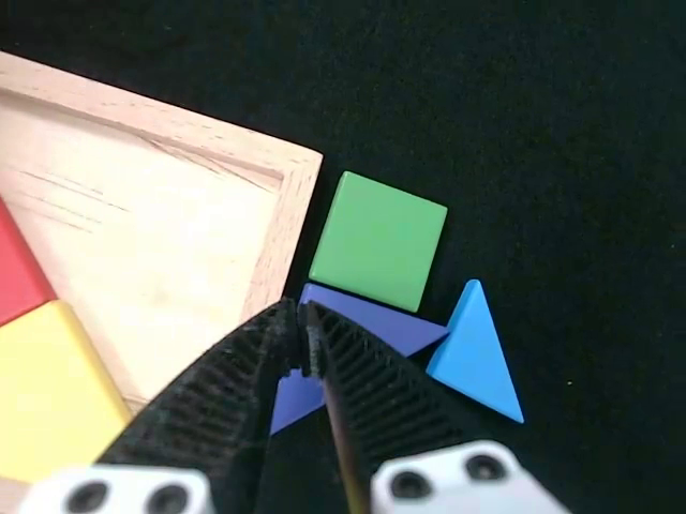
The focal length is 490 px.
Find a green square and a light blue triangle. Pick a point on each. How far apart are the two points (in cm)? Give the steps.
Green square: pixel (382, 230), depth ≈ 15.1 cm
Light blue triangle: pixel (467, 363), depth ≈ 15.3 cm
Difference in the image plane ≈ 5.0 cm
Depth difference = 15.3 − 15.1 = 0.2 cm
Distance = √(difference in the image plane² + depth difference²) = √(5.0² + 0.2²) = 5.0 cm
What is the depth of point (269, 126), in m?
0.156
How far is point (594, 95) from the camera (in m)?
0.175
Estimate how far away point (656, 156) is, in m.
0.178
